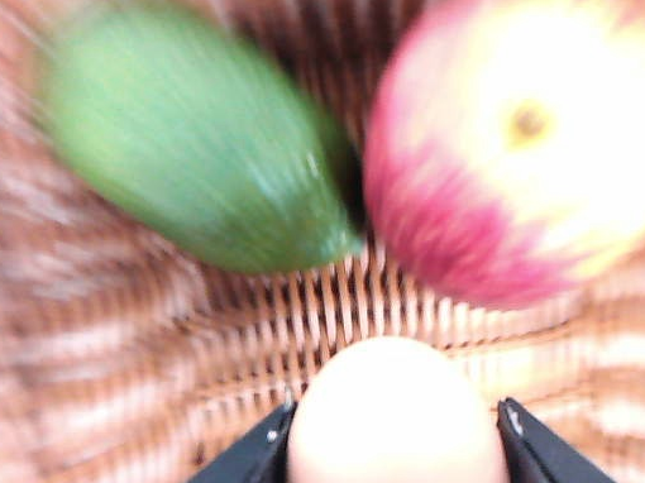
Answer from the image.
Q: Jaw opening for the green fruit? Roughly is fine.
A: ~0.05m
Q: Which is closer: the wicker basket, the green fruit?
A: the green fruit
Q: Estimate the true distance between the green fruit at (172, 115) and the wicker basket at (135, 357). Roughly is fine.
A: ~0.08m
